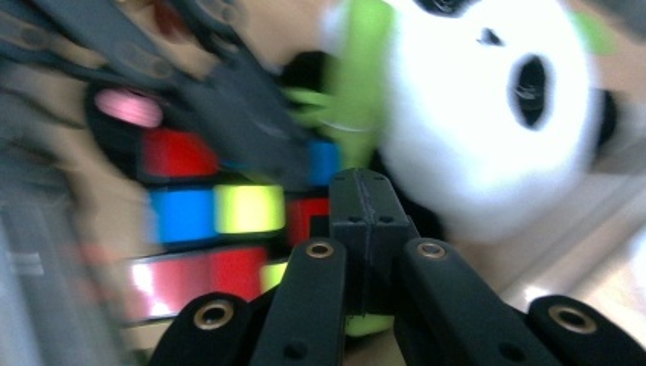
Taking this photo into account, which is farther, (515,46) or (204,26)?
(515,46)

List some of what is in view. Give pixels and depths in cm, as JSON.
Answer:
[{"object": "blurred cube", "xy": [206, 212], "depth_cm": 9.5}, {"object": "panda", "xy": [486, 115], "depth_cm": 12.0}]

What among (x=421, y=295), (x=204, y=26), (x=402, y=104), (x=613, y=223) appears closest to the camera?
(x=421, y=295)

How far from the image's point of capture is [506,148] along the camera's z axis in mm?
122

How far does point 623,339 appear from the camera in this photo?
0.049 metres

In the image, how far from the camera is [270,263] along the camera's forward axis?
9.7cm

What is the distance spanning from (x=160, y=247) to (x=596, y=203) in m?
0.252

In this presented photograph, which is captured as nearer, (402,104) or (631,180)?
(402,104)

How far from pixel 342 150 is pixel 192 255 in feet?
0.191

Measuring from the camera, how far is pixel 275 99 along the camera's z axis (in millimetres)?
88

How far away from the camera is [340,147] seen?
0.115 m

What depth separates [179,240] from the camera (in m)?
0.093

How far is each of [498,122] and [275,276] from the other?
0.314 ft

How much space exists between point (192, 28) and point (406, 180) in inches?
3.32

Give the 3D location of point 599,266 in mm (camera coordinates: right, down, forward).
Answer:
(167, 50, 198)

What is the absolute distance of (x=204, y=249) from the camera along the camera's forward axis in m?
0.095

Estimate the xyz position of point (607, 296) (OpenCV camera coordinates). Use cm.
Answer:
(16.6, 6.7, 19.2)

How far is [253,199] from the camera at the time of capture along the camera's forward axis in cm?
9.6
